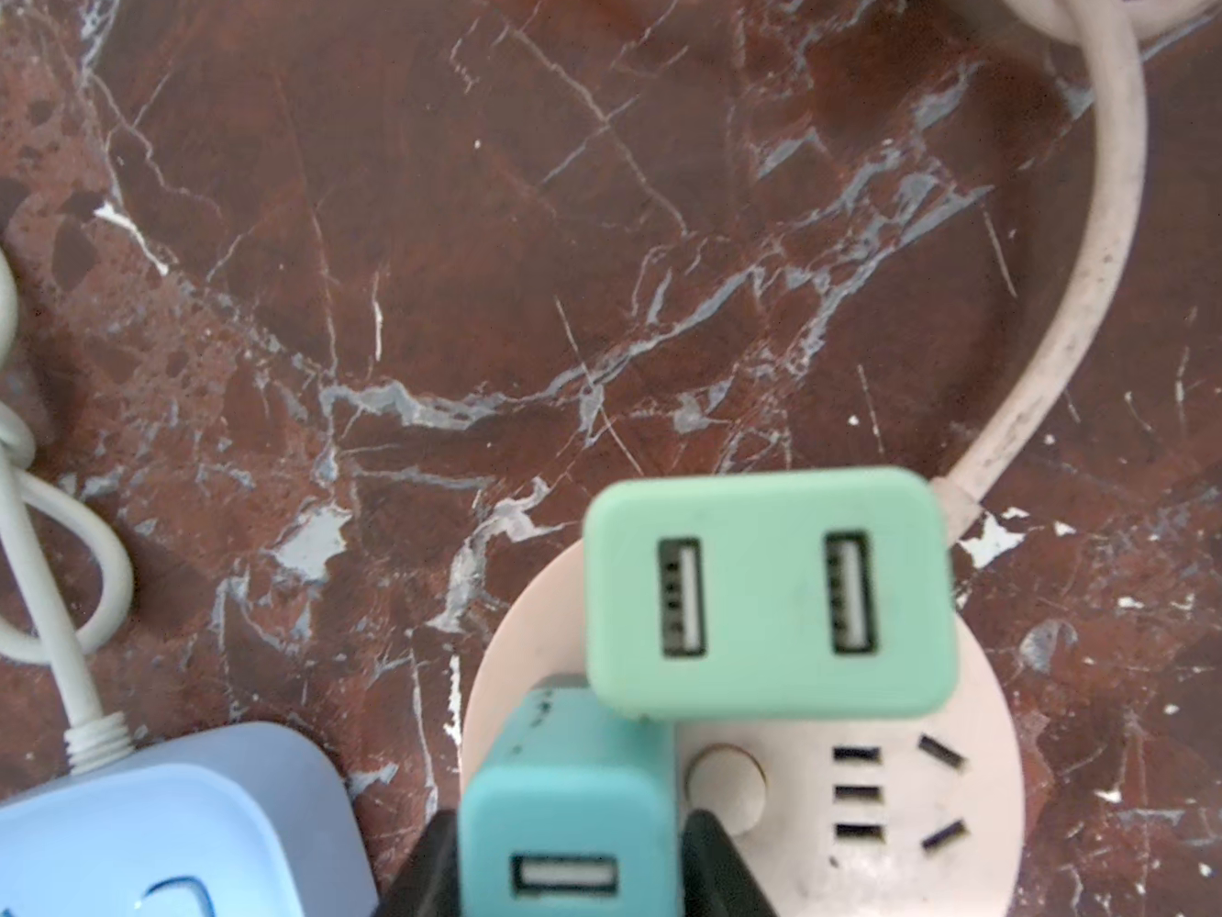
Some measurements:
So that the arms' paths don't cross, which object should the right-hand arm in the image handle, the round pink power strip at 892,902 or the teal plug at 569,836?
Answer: The round pink power strip
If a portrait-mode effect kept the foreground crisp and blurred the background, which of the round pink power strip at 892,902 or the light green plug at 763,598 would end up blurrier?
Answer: The round pink power strip
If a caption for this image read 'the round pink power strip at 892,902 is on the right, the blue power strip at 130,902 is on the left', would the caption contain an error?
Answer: No
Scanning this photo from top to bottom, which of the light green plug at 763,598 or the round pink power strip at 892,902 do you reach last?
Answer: The round pink power strip
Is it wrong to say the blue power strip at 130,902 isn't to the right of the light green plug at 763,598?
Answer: No
